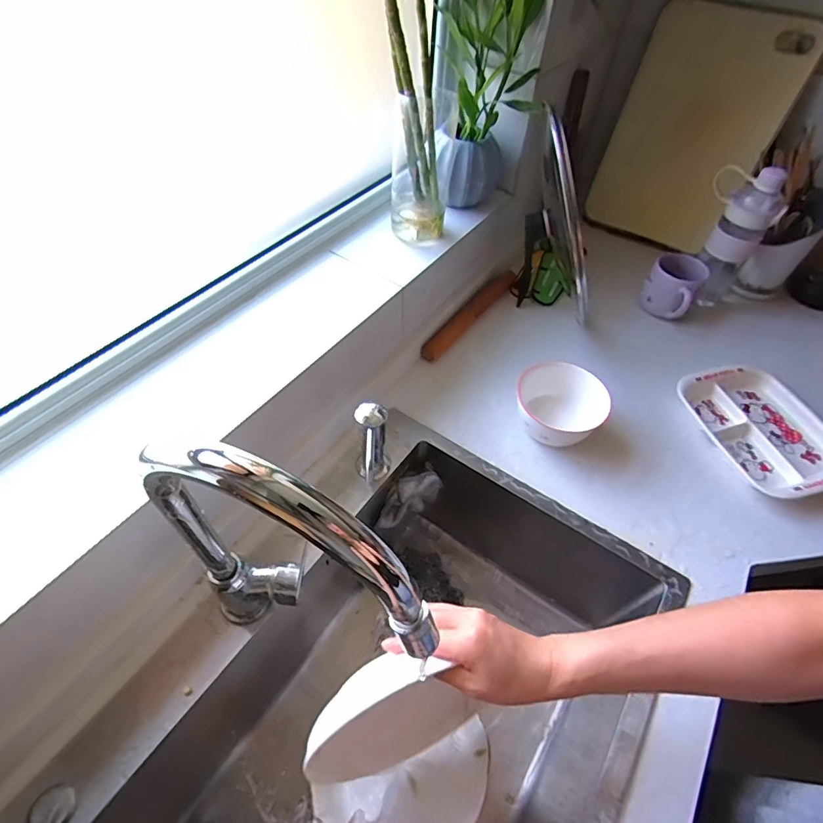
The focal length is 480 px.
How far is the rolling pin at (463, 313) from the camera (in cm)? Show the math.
Opposite edges: (421, 358), (513, 271)
Actual size: about 22.2 cm
Size in the image = sqrt((513 - 421)^2 + (358 - 271)^2) = 127 px
Depth = focal length * actual size / size in the image = 480 * 22.2 / 127 = 83.9 cm
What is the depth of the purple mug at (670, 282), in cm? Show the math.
Opposite edges: (689, 255), (655, 317)
Actual size: about 12.7 cm
Size in the image = sqrt((689 - 655)^2 + (317 - 255)^2) = 71 px
Depth = focal length * actual size / size in the image = 480 * 12.7 / 71 = 85.9 cm
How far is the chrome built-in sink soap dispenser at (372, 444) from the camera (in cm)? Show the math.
Opposite edges: (370, 402), (374, 486)
Actual size: about 10.5 cm
Size in the image = sqrt((374 - 370)^2 + (486 - 402)^2) = 84 px
Depth = focal length * actual size / size in the image = 480 * 10.5 / 84 = 60.0 cm
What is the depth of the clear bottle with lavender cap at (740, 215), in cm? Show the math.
Opposite edges: (737, 165), (737, 266)
Actual size: about 16.5 cm
Size in the image = 266 - 165 = 101 px
Depth = focal length * actual size / size in the image = 480 * 16.5 / 101 = 78.4 cm
